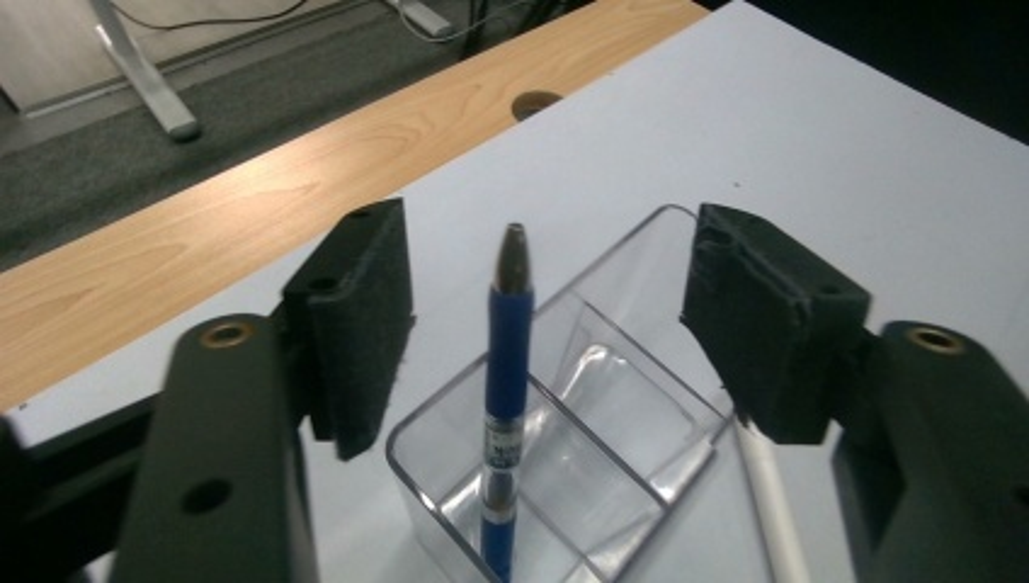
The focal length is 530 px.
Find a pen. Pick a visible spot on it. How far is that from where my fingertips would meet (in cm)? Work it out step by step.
Where the fingertips would meet: pixel (538, 268), depth ≈ 10.8 cm
Pen: pixel (513, 280), depth ≈ 12.6 cm
Ahead = object depth − fingertip depth = 12.6 − 10.8 = 1.8 cm
Right of the fingertips ≈ -0.5 cm
Down from the fingertips ≈ 0.2 cm
Straight-line distance = √(ahead² + right² + down²) = √(1.8² + (-0.5)² + 0.2²) = 1.9 cm
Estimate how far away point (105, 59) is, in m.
1.329
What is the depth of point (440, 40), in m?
1.542
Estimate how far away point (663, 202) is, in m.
0.331
